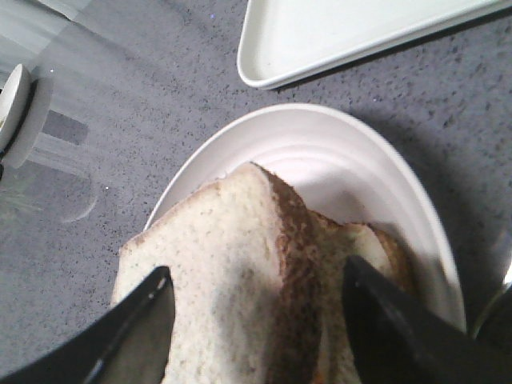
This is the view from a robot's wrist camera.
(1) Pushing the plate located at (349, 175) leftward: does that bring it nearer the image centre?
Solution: yes
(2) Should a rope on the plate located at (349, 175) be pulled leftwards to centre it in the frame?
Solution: yes
